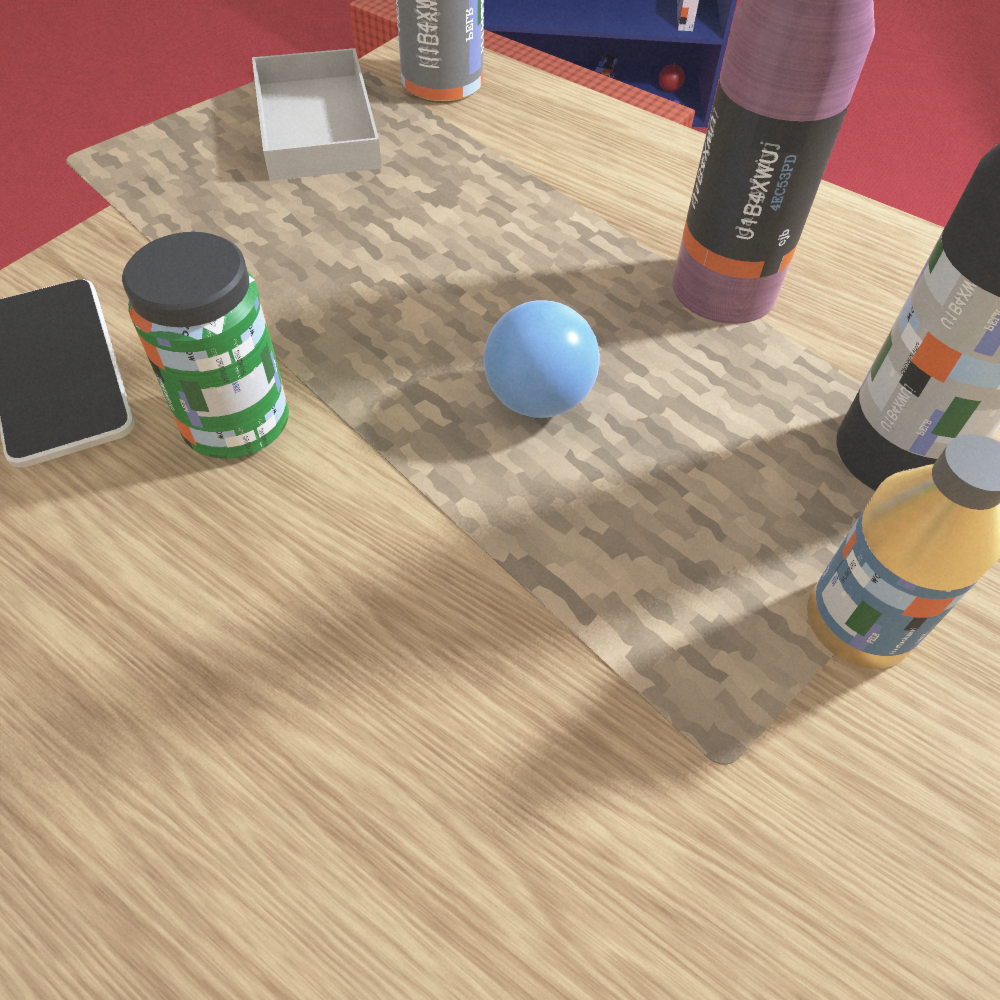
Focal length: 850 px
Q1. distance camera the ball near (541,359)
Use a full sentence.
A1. The ball near (541,359) lies at roughly 48.7 cm from the camera.

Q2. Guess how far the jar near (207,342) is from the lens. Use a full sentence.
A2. The z-distance from the camera to the jar near (207,342) is 43.7 cm.

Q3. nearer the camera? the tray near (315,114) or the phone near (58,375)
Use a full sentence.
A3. Of the tray near (315,114) and the phone near (58,375), the shallower in depth is the phone.

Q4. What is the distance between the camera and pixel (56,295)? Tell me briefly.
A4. Looking through the camera, pixel (56,295) is about 58.8 cm away.

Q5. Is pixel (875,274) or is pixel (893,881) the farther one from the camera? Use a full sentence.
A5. Between pixel (893,881) and pixel (875,274), the one that lies farther from the camera is pixel (875,274).

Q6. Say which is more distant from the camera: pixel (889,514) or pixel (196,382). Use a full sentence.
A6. Out of pixel (889,514) and pixel (196,382), the one further from the camera is pixel (196,382).

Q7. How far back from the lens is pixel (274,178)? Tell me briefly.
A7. The distance between the lens and pixel (274,178) is 68.2 cm.

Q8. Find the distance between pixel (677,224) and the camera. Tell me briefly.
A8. From the lens, pixel (677,224) is about 66.4 cm away.

